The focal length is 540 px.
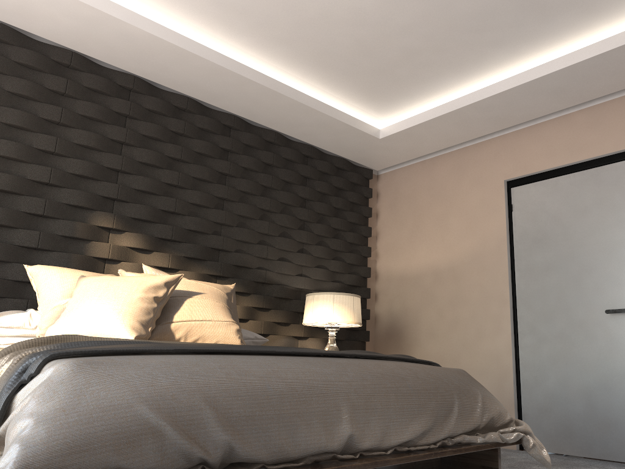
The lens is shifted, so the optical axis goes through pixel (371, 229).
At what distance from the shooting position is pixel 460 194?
4.76m

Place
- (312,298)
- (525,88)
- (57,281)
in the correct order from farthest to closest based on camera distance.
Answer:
(312,298), (525,88), (57,281)

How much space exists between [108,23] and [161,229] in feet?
4.36

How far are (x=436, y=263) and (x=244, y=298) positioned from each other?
67.5 inches

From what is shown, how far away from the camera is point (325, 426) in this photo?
1683 millimetres

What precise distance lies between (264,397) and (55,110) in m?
2.69

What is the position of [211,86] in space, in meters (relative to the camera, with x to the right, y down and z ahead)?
(-1.15, -1.03, 3.87)

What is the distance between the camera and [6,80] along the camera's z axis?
3.17 metres

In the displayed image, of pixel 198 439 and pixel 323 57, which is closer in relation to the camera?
pixel 198 439

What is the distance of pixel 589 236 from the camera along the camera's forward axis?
3913 millimetres

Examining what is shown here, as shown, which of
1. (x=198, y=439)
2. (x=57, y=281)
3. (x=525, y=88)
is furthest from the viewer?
(x=525, y=88)

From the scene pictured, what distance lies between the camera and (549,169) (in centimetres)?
421

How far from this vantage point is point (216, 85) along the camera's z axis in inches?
152

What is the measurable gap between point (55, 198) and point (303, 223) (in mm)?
1939

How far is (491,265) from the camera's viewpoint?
4390mm

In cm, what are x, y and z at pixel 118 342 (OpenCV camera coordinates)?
(-81, 36, 172)

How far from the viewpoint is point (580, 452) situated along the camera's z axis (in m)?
3.67

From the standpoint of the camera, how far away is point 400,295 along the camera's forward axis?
5.03 metres

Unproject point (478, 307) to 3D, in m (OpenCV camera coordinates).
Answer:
(0.88, 0.64, 4.40)

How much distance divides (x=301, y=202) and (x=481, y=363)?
202 centimetres

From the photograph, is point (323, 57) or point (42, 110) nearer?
point (42, 110)

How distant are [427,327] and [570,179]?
1731mm

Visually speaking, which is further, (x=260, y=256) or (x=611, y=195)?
(x=260, y=256)
